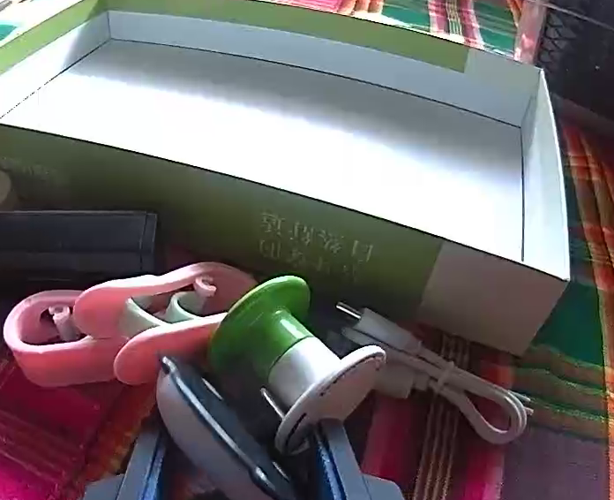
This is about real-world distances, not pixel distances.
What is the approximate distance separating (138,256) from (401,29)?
176mm

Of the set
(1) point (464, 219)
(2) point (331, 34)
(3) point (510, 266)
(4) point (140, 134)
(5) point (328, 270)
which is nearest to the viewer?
(3) point (510, 266)

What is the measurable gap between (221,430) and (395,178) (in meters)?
0.141

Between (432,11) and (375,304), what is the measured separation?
32.0 cm

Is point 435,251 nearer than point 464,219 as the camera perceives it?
Yes

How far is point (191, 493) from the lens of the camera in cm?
11.9

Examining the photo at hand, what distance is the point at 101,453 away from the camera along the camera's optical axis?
123 mm

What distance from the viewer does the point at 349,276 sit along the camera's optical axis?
0.516 ft

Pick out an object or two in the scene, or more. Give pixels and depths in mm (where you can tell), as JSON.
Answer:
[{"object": "open green box", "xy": [153, 184], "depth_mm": 158}, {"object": "black cylinder", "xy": [56, 252], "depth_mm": 138}, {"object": "white cable", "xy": [453, 382]}]

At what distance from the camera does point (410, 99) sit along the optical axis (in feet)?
0.859

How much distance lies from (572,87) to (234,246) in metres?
0.209

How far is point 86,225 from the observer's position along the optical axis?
14.3 centimetres

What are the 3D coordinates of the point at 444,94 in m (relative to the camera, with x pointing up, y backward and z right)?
(0.078, -0.259, 0.070)

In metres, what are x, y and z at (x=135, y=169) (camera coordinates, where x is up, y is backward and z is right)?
(0.025, -0.156, -0.051)

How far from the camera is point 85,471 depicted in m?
0.118

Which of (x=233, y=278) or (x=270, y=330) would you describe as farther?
(x=233, y=278)

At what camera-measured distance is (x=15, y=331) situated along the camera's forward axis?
4.96 inches

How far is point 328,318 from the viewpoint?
0.496ft
